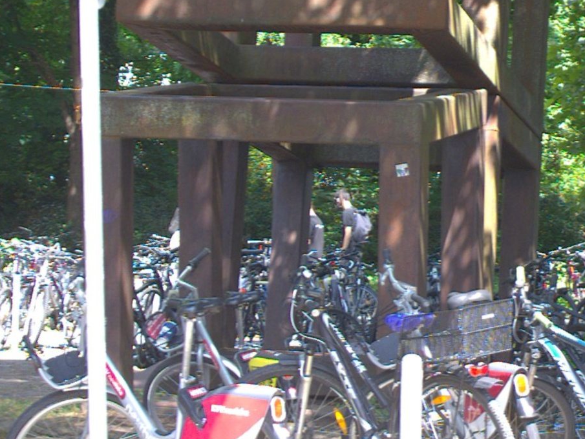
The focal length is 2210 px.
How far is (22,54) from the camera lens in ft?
137

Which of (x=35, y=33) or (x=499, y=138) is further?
(x=35, y=33)

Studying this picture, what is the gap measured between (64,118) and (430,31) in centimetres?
2819

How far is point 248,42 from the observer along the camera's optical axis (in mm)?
16261

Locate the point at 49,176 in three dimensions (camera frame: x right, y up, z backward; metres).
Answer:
(-4.91, 0.87, -45.06)

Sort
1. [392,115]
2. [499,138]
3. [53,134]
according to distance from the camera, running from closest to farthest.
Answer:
[392,115] → [499,138] → [53,134]

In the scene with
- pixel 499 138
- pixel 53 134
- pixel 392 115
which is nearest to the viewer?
pixel 392 115

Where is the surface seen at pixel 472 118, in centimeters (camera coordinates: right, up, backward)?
(118, 66, -1450)

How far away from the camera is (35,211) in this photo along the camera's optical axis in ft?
145

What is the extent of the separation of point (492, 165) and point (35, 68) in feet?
99.0

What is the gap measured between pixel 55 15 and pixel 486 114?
98.4 ft

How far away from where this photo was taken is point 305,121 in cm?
1378

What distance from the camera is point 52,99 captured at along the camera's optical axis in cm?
4236

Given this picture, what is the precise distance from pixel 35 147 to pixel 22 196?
311cm

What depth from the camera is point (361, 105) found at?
15684 mm

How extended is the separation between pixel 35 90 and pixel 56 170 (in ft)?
5.42

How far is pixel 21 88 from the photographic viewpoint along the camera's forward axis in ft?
131

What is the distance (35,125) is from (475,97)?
1074 inches

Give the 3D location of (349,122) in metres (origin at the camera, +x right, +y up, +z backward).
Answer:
(0.35, 0.59, -13.64)

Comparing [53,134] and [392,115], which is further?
[53,134]

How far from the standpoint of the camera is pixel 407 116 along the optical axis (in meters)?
13.6

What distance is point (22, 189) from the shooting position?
1753 inches

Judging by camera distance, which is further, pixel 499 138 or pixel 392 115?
pixel 499 138
